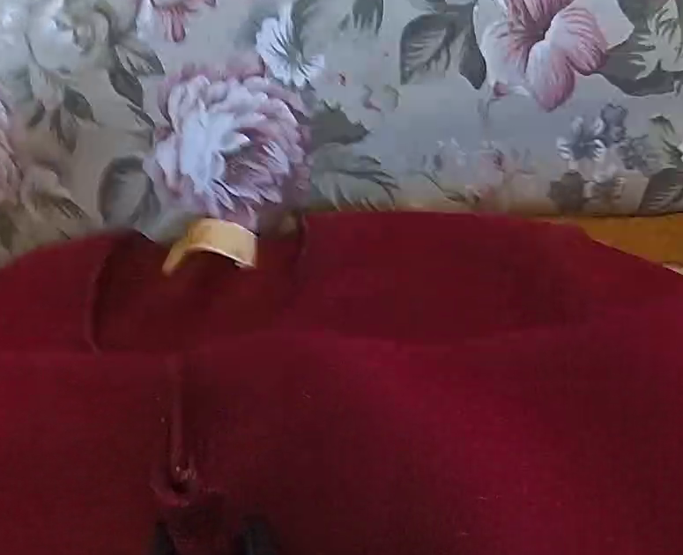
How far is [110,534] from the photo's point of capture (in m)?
0.114

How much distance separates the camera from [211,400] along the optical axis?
0.449 ft

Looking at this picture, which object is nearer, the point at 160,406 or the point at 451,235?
the point at 160,406

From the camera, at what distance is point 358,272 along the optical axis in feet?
0.677

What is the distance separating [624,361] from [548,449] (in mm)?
36

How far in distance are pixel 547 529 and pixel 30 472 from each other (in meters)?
0.137

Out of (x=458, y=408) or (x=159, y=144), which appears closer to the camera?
(x=458, y=408)

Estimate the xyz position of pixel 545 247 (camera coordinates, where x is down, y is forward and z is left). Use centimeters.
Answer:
(-1.4, 19.1, -7.5)

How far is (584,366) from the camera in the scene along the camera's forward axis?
13.2 cm

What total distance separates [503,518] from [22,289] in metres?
0.240

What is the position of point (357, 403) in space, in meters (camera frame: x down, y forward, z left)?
(0.029, 0.126, -0.004)

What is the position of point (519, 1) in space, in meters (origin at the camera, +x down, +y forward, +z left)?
(-0.122, 0.209, -0.083)

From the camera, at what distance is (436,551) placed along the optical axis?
98mm

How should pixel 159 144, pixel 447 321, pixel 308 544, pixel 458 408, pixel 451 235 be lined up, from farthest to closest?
pixel 159 144 > pixel 451 235 > pixel 447 321 > pixel 458 408 > pixel 308 544

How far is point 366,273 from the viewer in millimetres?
204

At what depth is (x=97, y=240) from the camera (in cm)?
26.0

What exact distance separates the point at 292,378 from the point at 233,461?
2.6 centimetres

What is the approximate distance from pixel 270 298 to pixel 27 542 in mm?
124

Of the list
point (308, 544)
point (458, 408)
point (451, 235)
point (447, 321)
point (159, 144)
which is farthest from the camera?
point (159, 144)

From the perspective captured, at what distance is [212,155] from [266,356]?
0.140 metres

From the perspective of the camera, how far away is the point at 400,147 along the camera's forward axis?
0.241 m

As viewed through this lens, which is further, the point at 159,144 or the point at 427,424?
the point at 159,144

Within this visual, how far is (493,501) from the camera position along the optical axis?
0.104m
